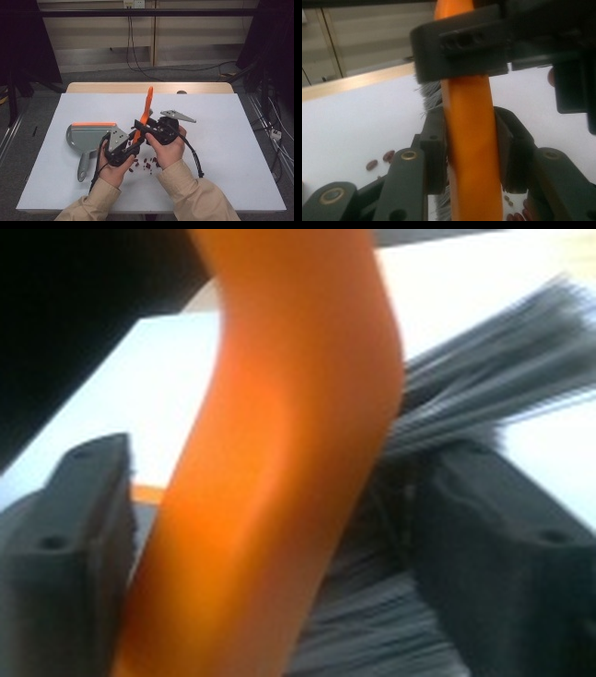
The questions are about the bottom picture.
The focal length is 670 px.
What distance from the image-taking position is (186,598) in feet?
0.27

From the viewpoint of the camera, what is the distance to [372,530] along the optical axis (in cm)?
9.7

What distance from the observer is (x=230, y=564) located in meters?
0.08

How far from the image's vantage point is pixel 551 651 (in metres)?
0.07

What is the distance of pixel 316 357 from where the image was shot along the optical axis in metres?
0.08

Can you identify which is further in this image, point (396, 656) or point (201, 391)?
point (201, 391)

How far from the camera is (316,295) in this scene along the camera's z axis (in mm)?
75

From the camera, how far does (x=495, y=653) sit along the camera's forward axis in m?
0.08

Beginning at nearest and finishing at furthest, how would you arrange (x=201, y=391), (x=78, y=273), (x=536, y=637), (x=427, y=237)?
(x=536, y=637), (x=201, y=391), (x=78, y=273), (x=427, y=237)

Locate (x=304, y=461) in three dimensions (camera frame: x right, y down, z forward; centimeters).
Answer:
(0.0, 0.1, 7.9)

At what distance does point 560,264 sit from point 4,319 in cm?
72.0

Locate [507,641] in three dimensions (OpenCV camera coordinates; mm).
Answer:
(22, 20, 75)

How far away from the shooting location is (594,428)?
28.6cm

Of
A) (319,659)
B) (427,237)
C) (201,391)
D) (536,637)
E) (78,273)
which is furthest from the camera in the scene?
(427,237)

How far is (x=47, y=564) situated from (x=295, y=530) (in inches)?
1.15

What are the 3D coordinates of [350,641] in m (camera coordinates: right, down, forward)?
(0.007, 0.028, 0.103)

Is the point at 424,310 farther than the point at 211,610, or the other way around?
the point at 424,310

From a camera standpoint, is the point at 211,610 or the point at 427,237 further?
the point at 427,237

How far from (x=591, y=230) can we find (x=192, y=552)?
0.41 m

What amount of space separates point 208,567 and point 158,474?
0.31 metres

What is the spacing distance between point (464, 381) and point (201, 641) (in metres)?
0.05

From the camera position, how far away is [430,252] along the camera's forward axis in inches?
18.85

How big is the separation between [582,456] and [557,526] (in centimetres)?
21.8
